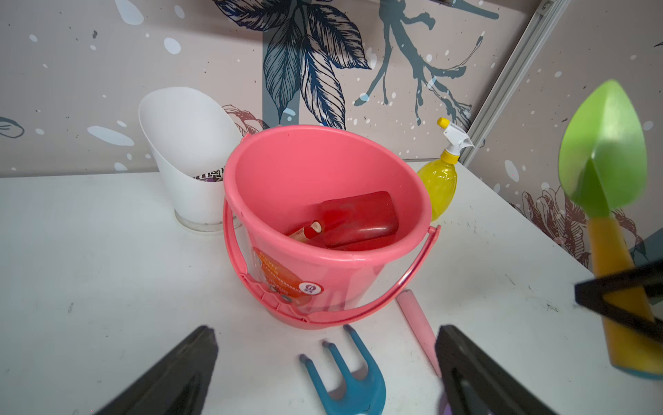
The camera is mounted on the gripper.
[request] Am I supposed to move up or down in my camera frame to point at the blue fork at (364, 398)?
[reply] down
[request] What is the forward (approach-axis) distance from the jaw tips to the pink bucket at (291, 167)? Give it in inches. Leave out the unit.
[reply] 9.6
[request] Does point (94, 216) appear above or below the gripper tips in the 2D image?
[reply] above
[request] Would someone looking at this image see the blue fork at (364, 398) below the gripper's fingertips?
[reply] yes
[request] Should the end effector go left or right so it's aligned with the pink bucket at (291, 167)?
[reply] left
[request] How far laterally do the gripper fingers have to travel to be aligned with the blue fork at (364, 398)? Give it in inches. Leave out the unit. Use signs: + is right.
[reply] 1.5
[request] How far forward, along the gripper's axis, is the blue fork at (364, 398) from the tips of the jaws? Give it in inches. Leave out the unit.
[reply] 2.6
